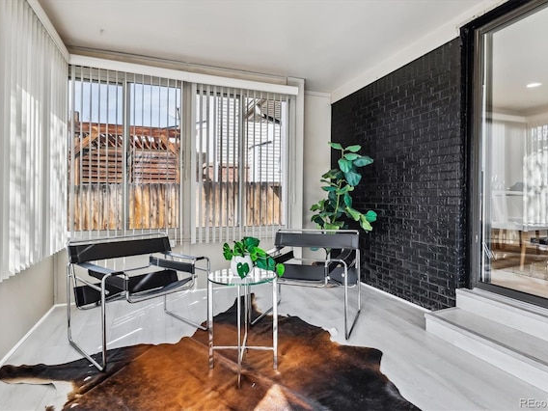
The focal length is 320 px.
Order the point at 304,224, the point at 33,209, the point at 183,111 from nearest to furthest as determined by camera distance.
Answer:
the point at 33,209 → the point at 183,111 → the point at 304,224

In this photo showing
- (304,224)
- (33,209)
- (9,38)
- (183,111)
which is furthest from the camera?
(304,224)

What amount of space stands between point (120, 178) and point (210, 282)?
6.88ft

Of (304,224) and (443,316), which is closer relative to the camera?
(443,316)

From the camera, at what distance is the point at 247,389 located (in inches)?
75.3

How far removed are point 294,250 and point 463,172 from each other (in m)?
2.39

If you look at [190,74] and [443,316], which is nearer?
[443,316]

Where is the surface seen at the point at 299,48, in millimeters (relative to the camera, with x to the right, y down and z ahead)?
(283, -1743, 3551)

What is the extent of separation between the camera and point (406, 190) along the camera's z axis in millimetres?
3472

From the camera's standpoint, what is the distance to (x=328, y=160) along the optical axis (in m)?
4.97

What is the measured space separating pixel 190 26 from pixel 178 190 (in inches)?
69.3

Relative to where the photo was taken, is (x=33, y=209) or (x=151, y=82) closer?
(x=33, y=209)

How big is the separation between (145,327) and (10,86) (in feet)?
6.87

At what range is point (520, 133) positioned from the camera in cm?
268

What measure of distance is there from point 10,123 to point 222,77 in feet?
7.66

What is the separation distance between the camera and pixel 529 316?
7.72 ft

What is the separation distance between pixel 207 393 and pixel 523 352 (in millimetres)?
2021

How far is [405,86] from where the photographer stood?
137 inches

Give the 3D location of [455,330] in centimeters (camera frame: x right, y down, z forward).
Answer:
(140, 96, 246)

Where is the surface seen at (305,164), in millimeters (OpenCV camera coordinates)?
(472, -621, 4833)

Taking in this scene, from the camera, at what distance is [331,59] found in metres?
3.81

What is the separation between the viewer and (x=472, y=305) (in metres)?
2.73

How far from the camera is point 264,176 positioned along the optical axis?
430cm
